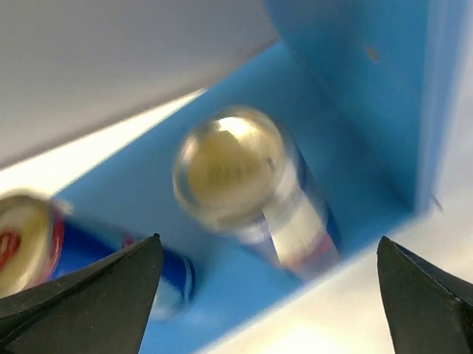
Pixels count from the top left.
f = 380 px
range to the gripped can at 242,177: 15.8 cm
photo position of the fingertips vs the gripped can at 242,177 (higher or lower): Lower
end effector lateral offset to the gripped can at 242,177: Left by 1.1 cm
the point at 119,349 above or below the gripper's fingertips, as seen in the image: Below
